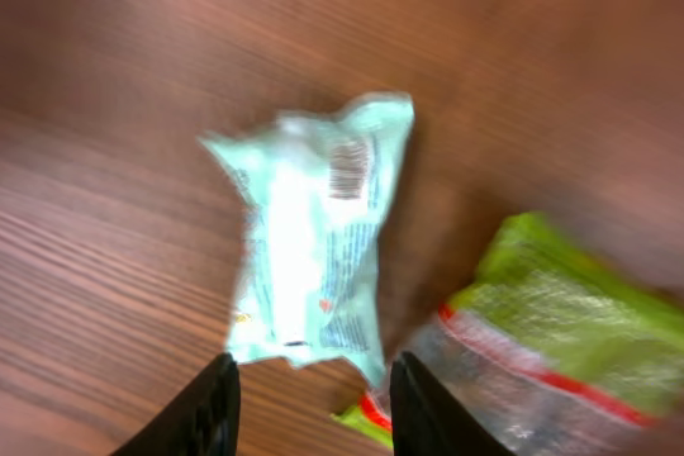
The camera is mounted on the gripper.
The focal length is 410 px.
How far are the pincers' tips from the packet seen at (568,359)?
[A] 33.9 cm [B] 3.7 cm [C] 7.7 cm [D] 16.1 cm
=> D
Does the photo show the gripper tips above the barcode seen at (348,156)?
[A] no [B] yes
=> A
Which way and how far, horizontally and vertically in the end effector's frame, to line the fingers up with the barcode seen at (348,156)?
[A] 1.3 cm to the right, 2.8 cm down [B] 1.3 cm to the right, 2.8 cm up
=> B
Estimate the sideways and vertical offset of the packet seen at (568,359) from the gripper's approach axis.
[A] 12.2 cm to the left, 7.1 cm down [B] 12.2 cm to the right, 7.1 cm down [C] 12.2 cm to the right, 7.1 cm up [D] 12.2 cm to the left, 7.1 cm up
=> B
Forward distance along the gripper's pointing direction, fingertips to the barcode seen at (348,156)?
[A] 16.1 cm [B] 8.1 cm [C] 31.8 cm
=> B
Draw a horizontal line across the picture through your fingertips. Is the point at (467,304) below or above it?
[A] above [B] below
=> A
